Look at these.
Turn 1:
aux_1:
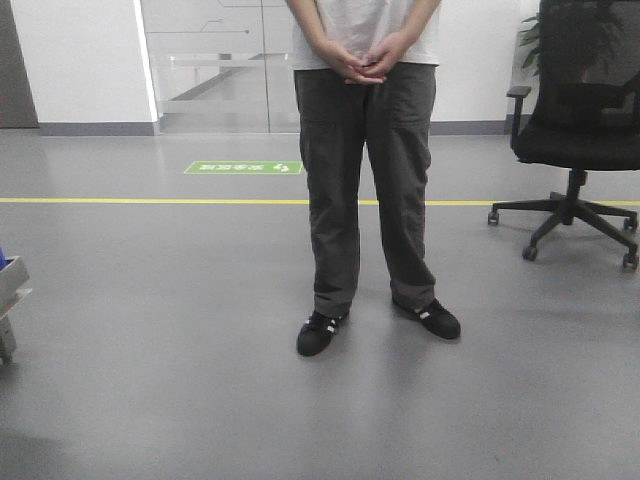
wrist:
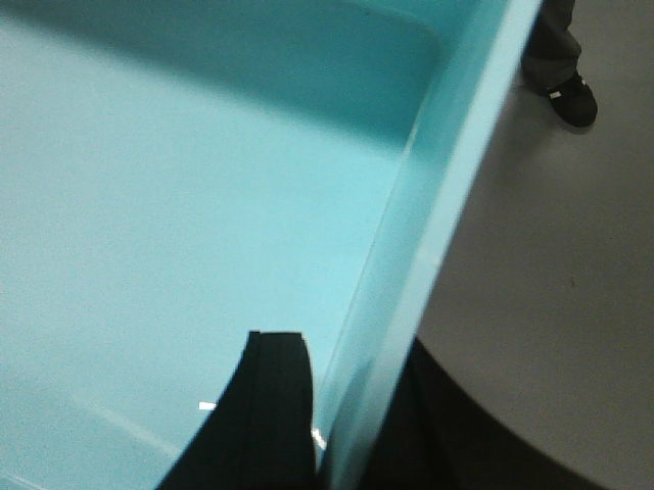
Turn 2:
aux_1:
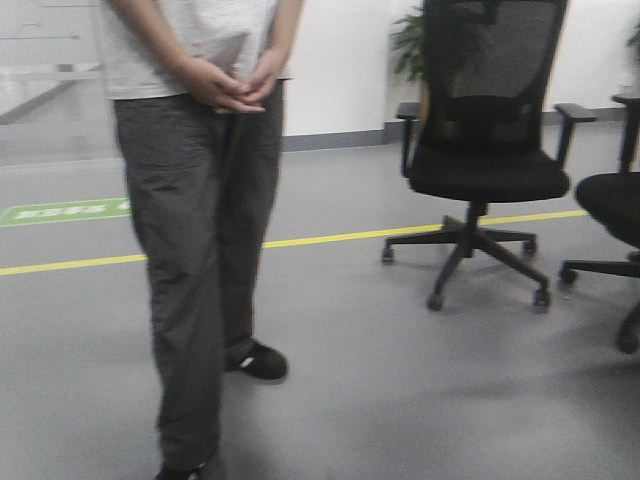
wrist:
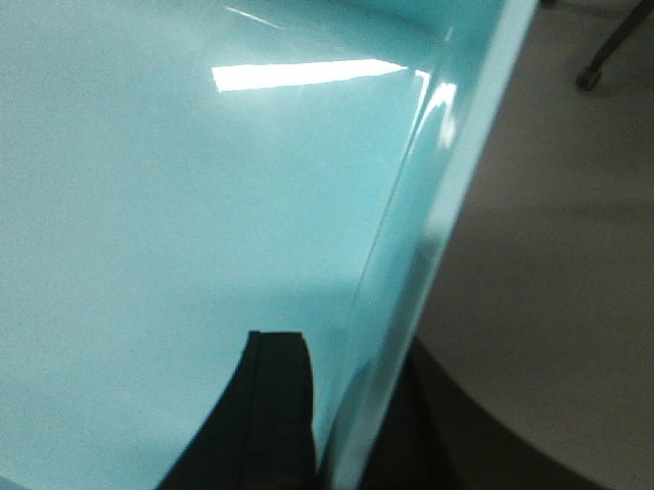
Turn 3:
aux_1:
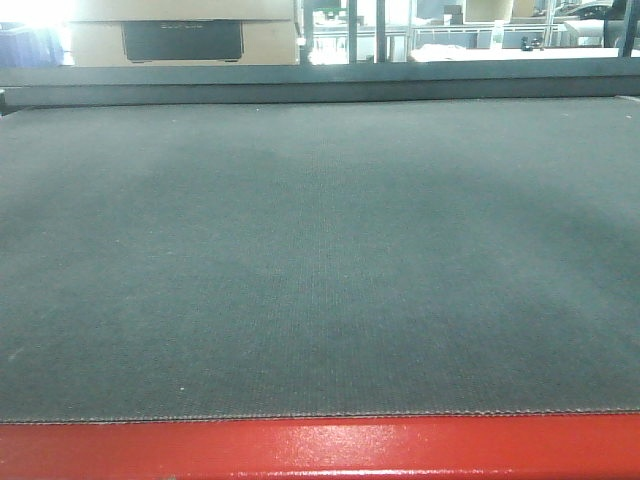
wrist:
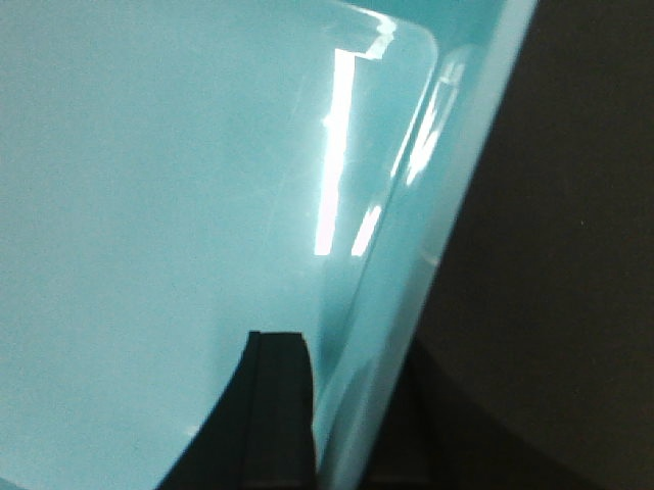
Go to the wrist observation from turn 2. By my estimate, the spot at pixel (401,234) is 145 mm from the camera.
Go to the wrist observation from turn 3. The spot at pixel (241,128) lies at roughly 167 mm from the camera.
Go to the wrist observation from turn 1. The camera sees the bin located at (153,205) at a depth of 191 mm.
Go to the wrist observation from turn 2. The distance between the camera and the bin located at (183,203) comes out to 178 mm.
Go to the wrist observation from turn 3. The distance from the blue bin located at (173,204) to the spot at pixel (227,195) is 19 mm.
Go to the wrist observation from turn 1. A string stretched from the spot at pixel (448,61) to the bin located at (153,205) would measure 120 mm.
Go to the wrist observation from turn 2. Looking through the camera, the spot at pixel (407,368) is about 92 mm away.
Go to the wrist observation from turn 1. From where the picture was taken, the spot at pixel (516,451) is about 70 mm away.
